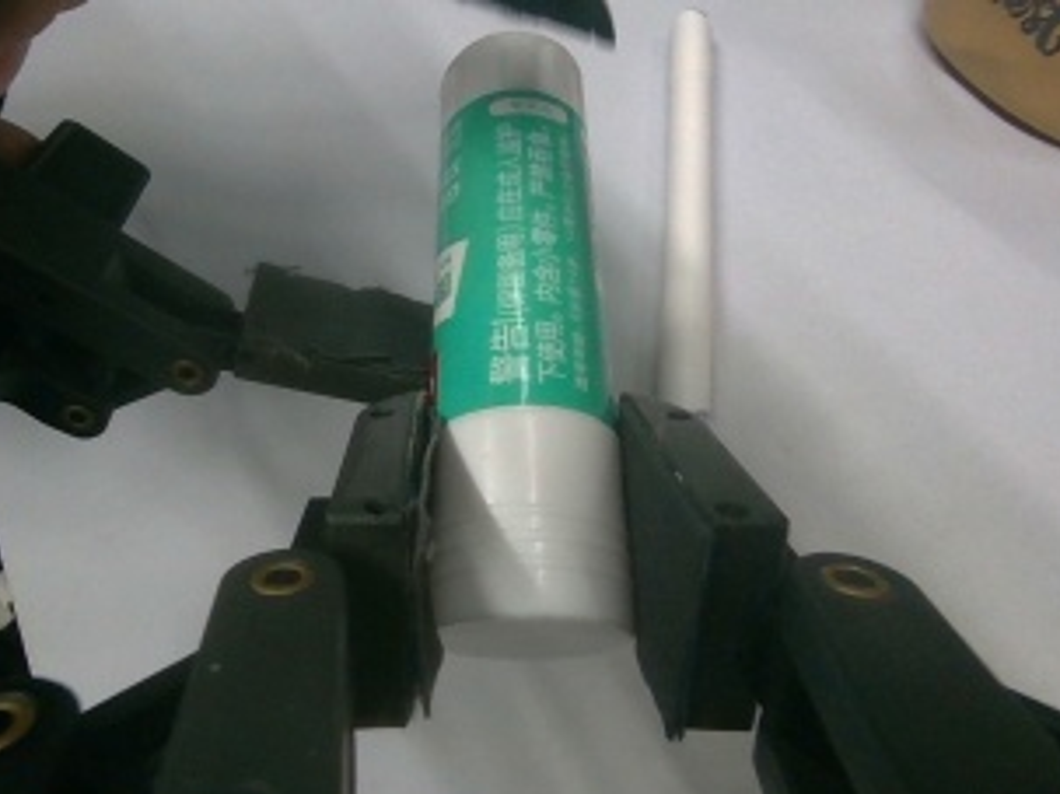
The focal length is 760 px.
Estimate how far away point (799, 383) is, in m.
0.19
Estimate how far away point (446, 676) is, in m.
0.17
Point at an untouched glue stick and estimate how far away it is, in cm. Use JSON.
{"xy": [526, 554], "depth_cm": 7.2}
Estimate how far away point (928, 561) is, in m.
0.17
